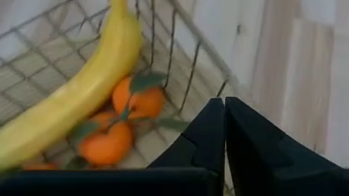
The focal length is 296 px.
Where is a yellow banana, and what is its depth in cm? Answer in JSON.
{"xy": [75, 102], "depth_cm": 25.2}
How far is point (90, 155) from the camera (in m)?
0.243
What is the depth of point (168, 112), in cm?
29.0
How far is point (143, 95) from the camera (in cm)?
25.2
